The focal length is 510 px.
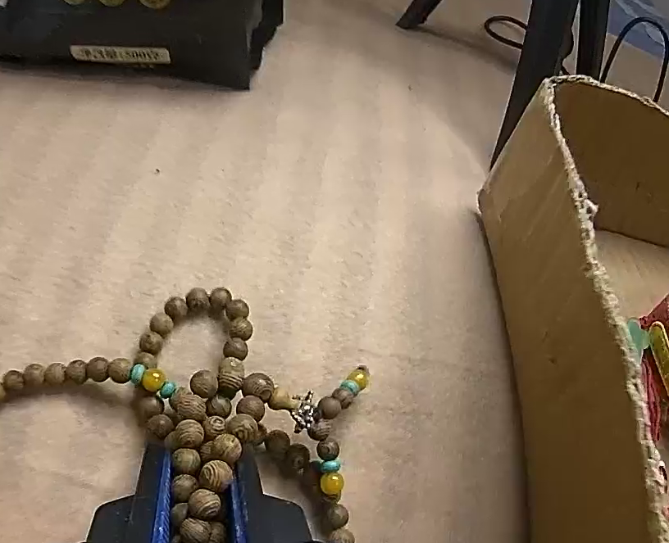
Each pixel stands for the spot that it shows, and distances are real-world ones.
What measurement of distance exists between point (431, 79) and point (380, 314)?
147mm

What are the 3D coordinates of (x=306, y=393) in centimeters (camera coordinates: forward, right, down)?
(13.6, -0.7, 3.3)

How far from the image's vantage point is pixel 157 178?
171mm

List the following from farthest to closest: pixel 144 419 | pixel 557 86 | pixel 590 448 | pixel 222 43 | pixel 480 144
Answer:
1. pixel 480 144
2. pixel 222 43
3. pixel 557 86
4. pixel 144 419
5. pixel 590 448

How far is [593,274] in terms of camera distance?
0.337ft

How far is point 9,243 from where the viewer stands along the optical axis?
0.143 metres

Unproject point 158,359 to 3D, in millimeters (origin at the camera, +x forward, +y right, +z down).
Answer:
(132, -48, 24)

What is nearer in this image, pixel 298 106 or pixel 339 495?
pixel 339 495

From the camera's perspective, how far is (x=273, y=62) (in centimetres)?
22.6

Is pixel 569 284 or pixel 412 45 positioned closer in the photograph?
pixel 569 284

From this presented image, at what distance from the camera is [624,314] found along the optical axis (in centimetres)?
17.3

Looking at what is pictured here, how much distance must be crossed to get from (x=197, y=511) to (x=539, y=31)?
212mm

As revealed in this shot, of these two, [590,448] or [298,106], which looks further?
[298,106]

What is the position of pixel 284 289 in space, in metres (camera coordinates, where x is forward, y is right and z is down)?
(0.154, -0.015, 0.006)

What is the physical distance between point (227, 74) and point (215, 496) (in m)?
0.172

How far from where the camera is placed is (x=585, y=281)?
107 mm

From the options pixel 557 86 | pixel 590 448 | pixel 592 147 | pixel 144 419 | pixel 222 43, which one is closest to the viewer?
pixel 590 448

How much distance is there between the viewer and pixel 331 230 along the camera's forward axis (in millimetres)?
172

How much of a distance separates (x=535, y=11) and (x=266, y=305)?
16.6 centimetres

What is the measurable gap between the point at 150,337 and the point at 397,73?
7.18 inches

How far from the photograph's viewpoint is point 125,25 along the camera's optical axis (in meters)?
0.182

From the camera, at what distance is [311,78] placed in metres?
0.224

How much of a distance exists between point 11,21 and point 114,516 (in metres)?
0.222
